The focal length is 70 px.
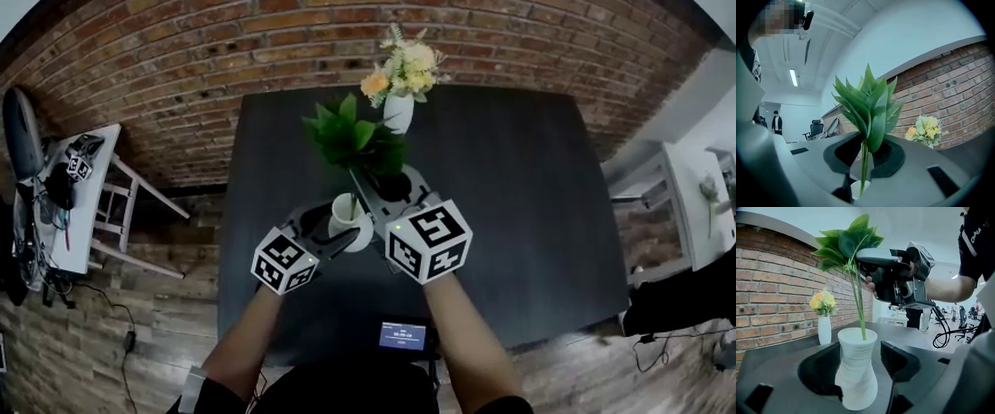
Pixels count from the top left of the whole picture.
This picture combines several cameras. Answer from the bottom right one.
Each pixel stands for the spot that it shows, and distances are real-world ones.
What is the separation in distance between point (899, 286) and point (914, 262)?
58 mm

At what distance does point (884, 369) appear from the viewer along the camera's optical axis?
23.2cm

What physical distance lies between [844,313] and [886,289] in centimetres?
70.6

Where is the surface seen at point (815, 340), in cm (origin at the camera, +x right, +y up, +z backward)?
(-33.5, -20.6, -38.5)

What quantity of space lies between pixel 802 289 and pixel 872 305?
1.417 m

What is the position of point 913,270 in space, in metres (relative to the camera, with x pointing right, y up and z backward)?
(0.095, 0.077, -0.112)

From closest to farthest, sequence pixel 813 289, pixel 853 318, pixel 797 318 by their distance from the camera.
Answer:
pixel 797 318
pixel 813 289
pixel 853 318

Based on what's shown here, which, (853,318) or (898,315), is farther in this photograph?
(898,315)

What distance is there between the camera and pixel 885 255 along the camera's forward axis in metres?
0.100

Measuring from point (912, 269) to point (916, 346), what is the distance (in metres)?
0.499

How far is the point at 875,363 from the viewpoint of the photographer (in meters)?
0.267

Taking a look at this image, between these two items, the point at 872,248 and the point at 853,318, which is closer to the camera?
the point at 872,248

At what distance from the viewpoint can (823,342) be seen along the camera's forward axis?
0.344m

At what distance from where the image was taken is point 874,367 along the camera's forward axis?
243 millimetres

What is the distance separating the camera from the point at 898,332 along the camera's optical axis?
64.9 centimetres

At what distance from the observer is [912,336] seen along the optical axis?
1.780ft

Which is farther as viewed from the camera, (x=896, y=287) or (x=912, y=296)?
(x=896, y=287)

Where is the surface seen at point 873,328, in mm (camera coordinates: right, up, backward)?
(89, -200, -747)

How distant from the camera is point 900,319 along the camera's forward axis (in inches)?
56.63

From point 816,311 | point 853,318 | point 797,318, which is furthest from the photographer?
point 853,318

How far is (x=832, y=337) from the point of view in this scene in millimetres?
472

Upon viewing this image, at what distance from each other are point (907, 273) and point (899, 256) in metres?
0.039

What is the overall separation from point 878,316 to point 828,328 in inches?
54.54
